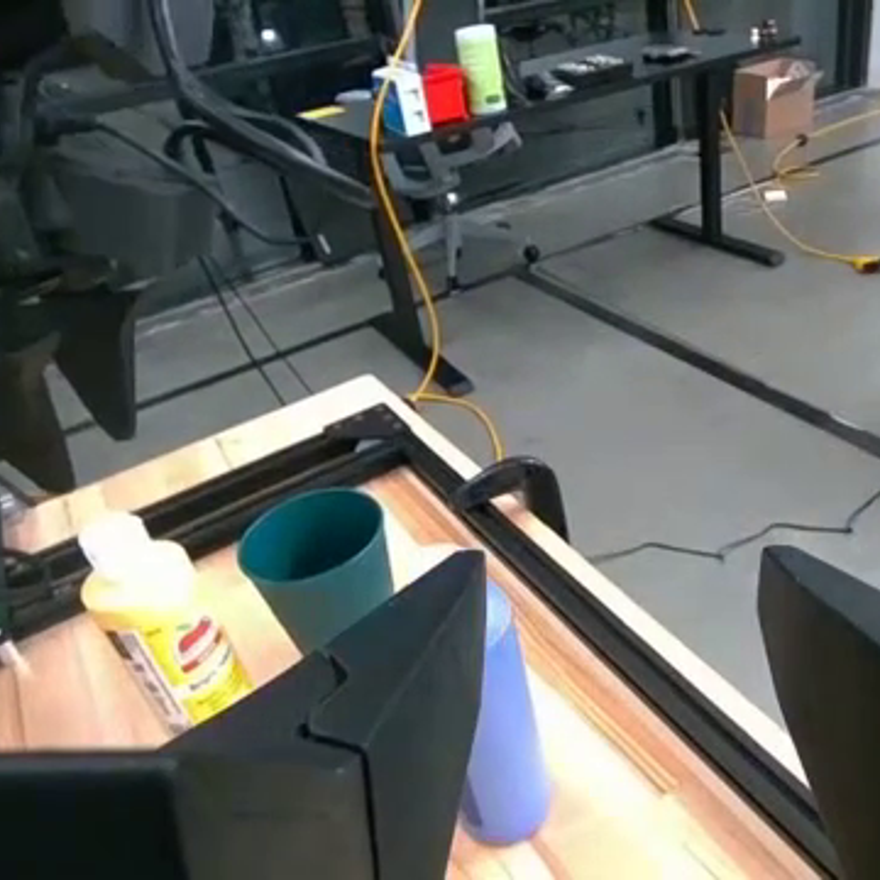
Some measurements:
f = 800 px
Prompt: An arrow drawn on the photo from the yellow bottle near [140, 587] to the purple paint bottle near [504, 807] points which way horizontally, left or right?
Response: right

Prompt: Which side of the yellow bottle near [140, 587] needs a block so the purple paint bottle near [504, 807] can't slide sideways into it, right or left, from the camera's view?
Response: right

